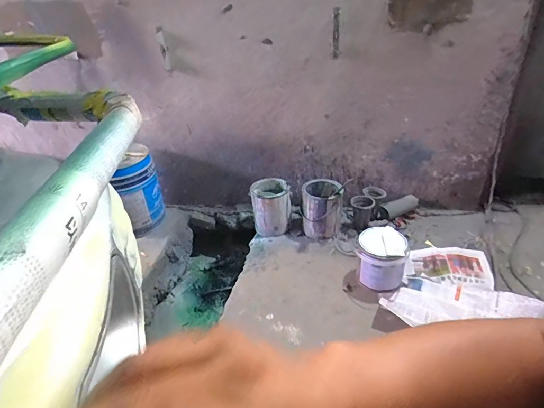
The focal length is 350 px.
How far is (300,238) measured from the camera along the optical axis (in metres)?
1.467

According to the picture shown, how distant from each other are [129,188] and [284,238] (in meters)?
0.676

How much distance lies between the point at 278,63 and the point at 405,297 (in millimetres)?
957

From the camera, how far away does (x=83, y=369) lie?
8.72 inches

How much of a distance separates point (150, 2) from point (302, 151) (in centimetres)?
81.5

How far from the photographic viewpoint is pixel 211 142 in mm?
1596

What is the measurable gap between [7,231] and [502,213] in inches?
68.43

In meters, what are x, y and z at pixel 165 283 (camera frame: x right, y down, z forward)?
(-0.443, 0.331, 1.467)

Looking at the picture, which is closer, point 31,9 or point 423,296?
point 423,296

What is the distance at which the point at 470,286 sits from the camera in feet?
3.707

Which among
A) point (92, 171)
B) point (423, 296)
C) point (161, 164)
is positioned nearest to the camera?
point (92, 171)

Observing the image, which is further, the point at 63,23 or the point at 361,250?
the point at 63,23

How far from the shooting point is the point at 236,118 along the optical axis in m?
1.518

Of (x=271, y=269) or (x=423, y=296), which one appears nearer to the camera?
(x=423, y=296)

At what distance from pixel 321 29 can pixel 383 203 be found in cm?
72.5

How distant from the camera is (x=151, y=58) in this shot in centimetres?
141.7

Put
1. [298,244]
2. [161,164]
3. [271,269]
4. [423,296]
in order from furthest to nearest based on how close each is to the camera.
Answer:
[161,164] > [298,244] > [271,269] > [423,296]

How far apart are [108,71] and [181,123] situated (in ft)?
1.186

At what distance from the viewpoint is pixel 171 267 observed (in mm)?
1520

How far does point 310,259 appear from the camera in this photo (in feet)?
4.320

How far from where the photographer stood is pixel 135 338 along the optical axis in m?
0.370

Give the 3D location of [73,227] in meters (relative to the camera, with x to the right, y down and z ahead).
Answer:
(-0.134, 0.016, 0.237)

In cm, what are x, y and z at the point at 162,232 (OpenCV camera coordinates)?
(-49.4, 13.0, 158.1)
